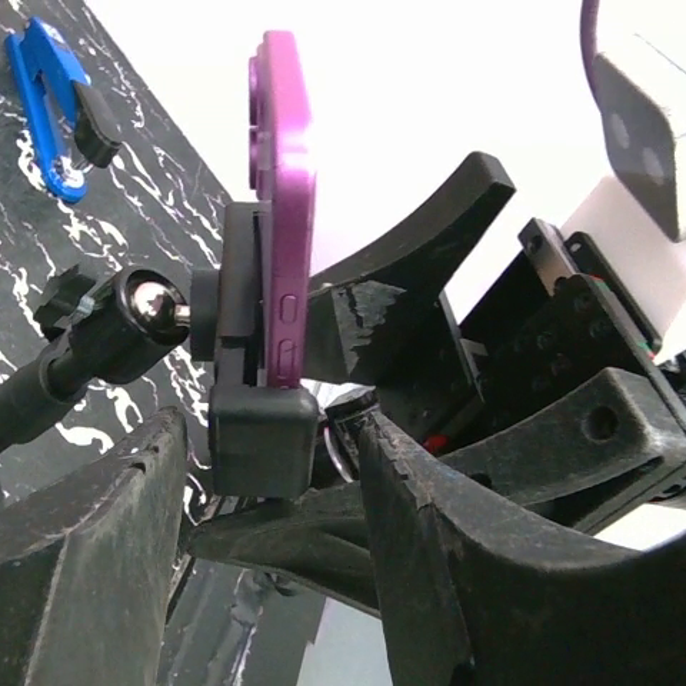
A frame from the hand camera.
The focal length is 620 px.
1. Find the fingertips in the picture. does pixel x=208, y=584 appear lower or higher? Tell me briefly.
In the picture, pixel x=208, y=584 appears lower than the fingertips.
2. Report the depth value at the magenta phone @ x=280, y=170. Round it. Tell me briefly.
That's 10 centimeters.
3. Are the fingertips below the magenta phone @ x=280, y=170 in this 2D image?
Yes.
